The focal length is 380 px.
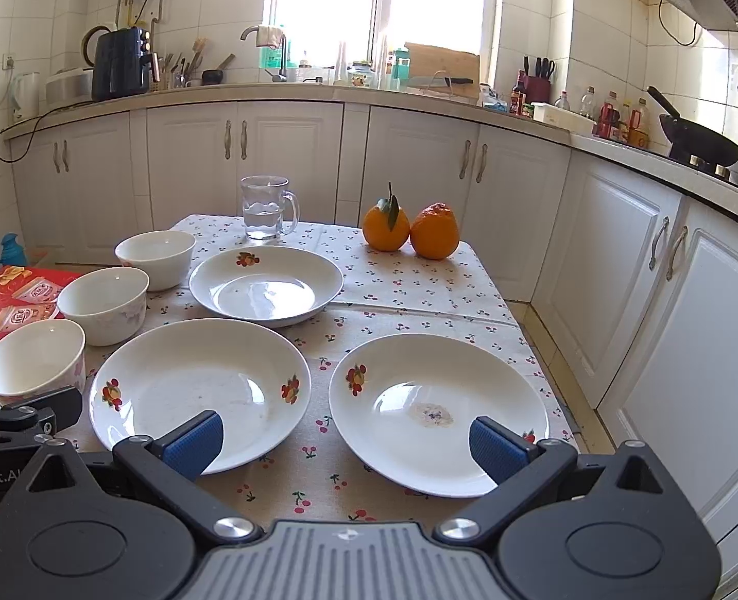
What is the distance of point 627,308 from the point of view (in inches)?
35.30

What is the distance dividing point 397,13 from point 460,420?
1.91 m

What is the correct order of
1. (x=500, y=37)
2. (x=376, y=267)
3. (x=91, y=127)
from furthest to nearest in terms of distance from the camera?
(x=500, y=37)
(x=91, y=127)
(x=376, y=267)

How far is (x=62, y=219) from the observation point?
1.33 m

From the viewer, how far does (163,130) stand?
119.2cm

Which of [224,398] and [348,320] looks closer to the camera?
[224,398]

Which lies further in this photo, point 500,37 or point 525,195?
point 500,37

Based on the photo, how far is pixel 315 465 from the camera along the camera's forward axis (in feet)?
0.85

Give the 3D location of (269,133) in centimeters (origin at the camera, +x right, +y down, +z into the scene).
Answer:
(-33.9, -59.2, 122.9)

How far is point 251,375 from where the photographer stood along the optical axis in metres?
0.33

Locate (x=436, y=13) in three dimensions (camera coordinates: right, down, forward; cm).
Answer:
(35.2, -140.9, 147.5)

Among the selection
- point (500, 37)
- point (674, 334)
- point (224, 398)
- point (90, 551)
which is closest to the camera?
point (90, 551)

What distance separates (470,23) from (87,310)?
77.91 inches

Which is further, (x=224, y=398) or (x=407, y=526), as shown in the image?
(x=224, y=398)

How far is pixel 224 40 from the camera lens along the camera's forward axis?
1424 mm

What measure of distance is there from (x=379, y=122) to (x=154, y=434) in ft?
3.99

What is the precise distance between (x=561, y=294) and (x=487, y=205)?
16.81 inches

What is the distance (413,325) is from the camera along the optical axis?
448 mm

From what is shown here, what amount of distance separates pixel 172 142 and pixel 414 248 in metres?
1.12

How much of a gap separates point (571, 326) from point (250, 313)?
115.1cm

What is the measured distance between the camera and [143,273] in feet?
1.22

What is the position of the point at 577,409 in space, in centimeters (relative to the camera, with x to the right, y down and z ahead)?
(68.6, 34.4, 108.7)

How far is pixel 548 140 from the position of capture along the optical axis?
1217 mm
